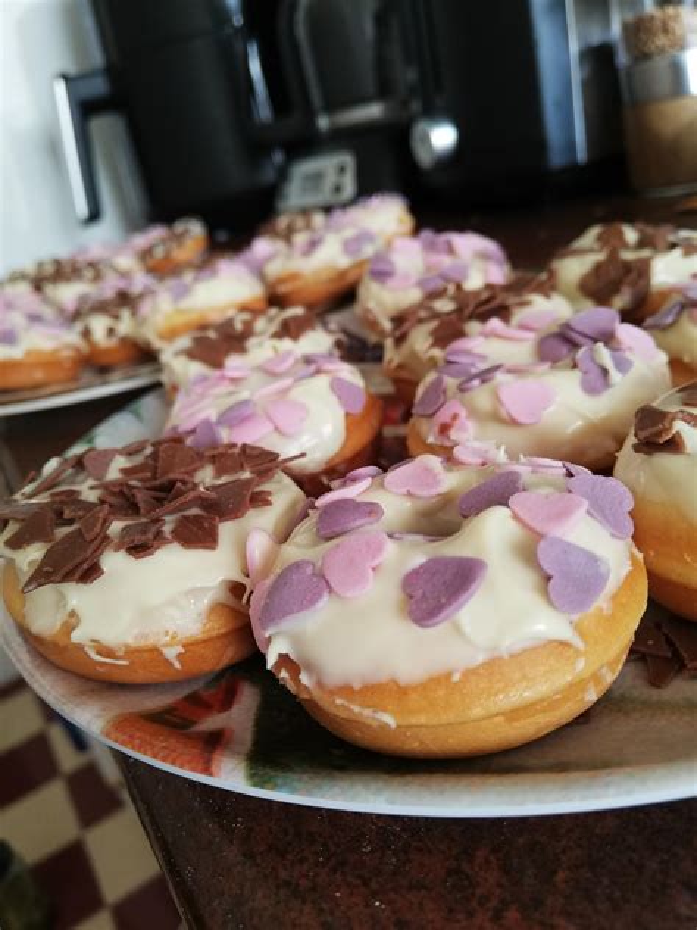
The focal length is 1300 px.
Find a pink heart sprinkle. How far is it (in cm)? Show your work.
Position in the image: (549, 511)
Opposite edges: (509, 506), (583, 515)
Size in pixels = √((583 - 509)² + (515 - 506)²) = 75 px
Real size ≈ 1.4 cm
Depth = focal length × real size / size in pixels = 1300 × 1.4 / 75 = 24.3 cm
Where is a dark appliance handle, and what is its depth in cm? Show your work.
Position in the image: (77, 134)
Opposite edges: (81, 221), (86, 71)
Size in pixels = √((86 - 81)² + (221 - 71)²) = 150 px
Real size ≈ 9.7 cm
Depth = focal length × real size / size in pixels = 1300 × 9.7 / 150 = 84.1 cm
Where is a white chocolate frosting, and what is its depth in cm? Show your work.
Position in the image: (384, 604)
Opposite edges: (258, 639), (628, 539)
Size in pixels = √((628 - 258)² + (639 - 539)²) = 383 px
Real size ≈ 7.3 cm
Depth = focal length × real size / size in pixels = 1300 × 7.3 / 383 = 24.8 cm
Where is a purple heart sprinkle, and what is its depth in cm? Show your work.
Position in the image: (441, 587)
Opposite edges: (409, 609), (483, 561)
Size in pixels = √((483 - 409)² + (609 - 561)²) = 88 px
Real size ≈ 1.6 cm
Depth = focal length × real size / size in pixels = 1300 × 1.6 / 88 = 23.6 cm
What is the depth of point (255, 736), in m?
0.27
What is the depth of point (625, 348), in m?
0.34
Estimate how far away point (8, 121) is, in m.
0.97
